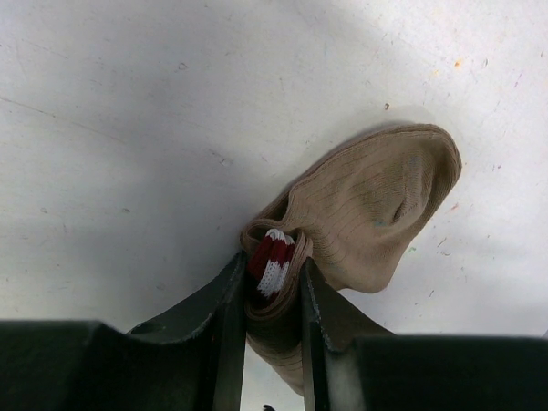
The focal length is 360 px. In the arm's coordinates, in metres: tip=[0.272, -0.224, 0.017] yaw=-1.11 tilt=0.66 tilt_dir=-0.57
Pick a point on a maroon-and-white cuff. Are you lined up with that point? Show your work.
Maroon-and-white cuff: pixel (271, 262)
Going straight down, the gripper lands at: (276, 263)
Error right in the image ≈ -0.008 m
Error up in the image ≈ 0.011 m
Image right, in the arm's axes = (cos(yaw), sin(yaw)) = (cos(-1.11), sin(-1.11)) = (0.445, -0.896)
Image up, in the arm's axes = (-sin(yaw), cos(yaw)) = (0.896, 0.445)
Move = error right * image right + error up * image up = -0.008 * (0.445, -0.896) + 0.011 * (0.896, 0.445) = (0.006, 0.012) m
Goal = tip + move = (0.272, -0.224) + (0.006, 0.012) = (0.278, -0.212) m
Length of the move = sqrt(0.006^2 + 0.012^2) = 0.013 m
Lined up (within 0.02 m)? 0.013 < 0.02, so yes
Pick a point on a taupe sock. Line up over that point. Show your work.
Taupe sock: pixel (374, 214)
Going straight down, the gripper lands at: (276, 263)
Error right in the image ≈ 0.055 m
Error up in the image ≈ 0.006 m
Image right, in the arm's axes = (cos(yaw), sin(yaw)) = (cos(-1.11), sin(-1.11)) = (0.445, -0.896)
Image up, in the arm's axes = (-sin(yaw), cos(yaw)) = (0.896, 0.445)
Move = error right * image right + error up * image up = 0.055 * (0.445, -0.896) + 0.006 * (0.896, 0.445) = (0.030, -0.047) m
Goal = tip + move = (0.272, -0.224) + (0.030, -0.047) = (0.302, -0.271) m
Length of the move = sqrt(0.030^2 + (-0.047)^2) = 0.056 m
Already lined up (within 0.02 m)? 0.056 >= 0.02, so no
